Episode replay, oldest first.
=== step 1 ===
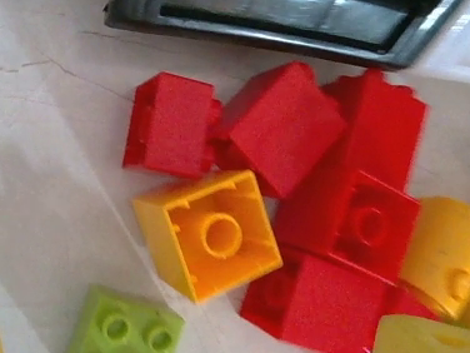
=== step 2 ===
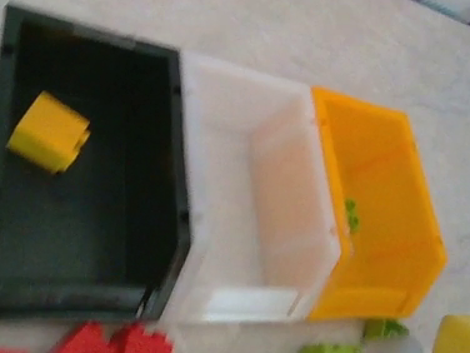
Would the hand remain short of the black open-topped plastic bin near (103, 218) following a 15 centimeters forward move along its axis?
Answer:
Yes.
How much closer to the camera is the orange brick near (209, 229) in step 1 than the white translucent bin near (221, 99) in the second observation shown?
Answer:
23.9 centimeters.
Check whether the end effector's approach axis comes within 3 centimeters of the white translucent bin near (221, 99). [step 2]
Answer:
No.
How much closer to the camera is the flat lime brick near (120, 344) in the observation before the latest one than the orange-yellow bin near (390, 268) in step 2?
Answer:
27.7 centimeters.
